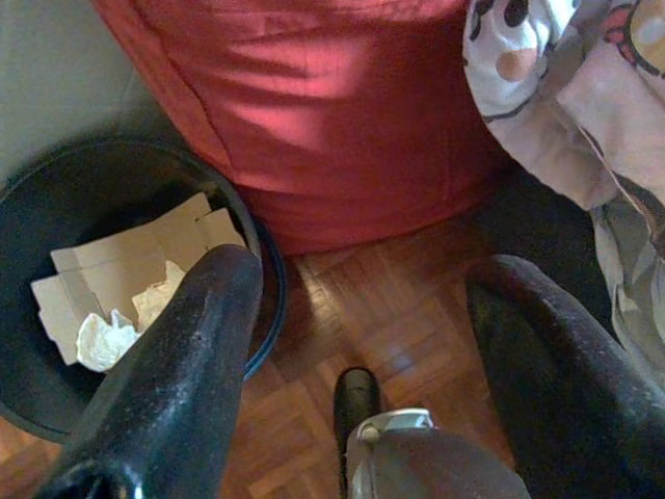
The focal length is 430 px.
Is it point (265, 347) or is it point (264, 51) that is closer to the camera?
point (264, 51)

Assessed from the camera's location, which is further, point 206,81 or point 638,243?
point 638,243

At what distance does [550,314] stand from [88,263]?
22.17 inches

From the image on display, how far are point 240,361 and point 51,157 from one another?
1.523 feet

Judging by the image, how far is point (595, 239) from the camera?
418 millimetres

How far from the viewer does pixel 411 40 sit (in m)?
0.289

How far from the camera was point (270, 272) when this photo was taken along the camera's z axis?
1.540 feet

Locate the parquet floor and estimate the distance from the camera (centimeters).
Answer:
(386, 313), 66.4 centimeters

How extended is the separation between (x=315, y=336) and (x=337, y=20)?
0.501 meters

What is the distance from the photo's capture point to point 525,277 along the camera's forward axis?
8.4 centimetres

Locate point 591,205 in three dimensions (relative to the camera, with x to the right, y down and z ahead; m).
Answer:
(0.223, -0.038, 0.350)

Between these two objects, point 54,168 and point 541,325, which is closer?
point 541,325

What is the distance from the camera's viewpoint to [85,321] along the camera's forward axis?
1.586 ft

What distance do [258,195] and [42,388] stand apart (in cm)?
29.2

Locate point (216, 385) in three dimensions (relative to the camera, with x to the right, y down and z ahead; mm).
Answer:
(-18, 21, 66)

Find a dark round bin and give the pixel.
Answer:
(264, 270)

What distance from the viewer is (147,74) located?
0.278 meters

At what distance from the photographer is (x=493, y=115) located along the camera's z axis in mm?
323

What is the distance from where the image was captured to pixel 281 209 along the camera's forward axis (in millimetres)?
478
